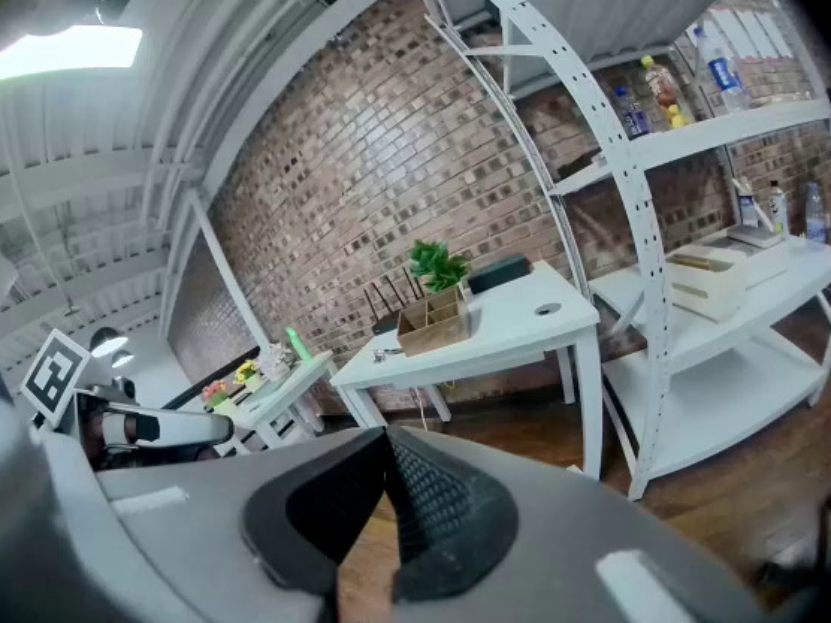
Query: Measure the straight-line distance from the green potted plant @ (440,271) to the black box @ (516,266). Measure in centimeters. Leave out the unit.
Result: 29.7
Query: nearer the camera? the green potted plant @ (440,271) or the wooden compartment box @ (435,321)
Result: wooden compartment box
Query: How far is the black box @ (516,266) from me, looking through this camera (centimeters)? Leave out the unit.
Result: 76.3
